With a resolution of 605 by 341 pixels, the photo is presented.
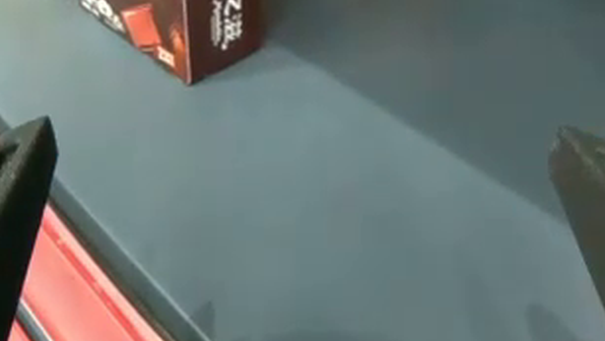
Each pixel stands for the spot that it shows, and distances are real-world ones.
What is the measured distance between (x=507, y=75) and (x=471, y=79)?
0.053 ft

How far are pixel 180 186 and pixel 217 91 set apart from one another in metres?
0.06

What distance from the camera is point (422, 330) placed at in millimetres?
203

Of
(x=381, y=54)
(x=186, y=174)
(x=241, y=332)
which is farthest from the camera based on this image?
(x=381, y=54)

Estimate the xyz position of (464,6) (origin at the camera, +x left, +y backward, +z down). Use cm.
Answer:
(-8.1, -33.1, -8.3)

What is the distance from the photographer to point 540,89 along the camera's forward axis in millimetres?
284

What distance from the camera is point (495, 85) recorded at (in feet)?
0.94

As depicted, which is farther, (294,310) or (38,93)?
(38,93)

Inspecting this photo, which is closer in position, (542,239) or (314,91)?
(542,239)

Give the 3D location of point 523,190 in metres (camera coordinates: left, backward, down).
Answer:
(-0.081, -0.243, 0.007)

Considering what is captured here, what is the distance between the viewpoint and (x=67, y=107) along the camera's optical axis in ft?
0.87

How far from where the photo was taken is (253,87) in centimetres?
27.9

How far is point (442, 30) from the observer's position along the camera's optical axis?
1.030ft

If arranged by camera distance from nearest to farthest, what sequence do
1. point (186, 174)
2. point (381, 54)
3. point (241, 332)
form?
1. point (241, 332)
2. point (186, 174)
3. point (381, 54)

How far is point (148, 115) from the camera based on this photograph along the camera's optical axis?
26.4cm

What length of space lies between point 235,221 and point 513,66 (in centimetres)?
15.1

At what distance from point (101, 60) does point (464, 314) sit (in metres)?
0.19

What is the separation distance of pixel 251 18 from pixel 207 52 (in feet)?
0.09

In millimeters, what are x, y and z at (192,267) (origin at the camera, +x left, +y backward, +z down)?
(37, -214, 32)

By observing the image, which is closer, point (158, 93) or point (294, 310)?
point (294, 310)

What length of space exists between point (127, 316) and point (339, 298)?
6.8 cm

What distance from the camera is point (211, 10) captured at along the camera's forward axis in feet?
0.85

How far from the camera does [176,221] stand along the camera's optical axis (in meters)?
0.23
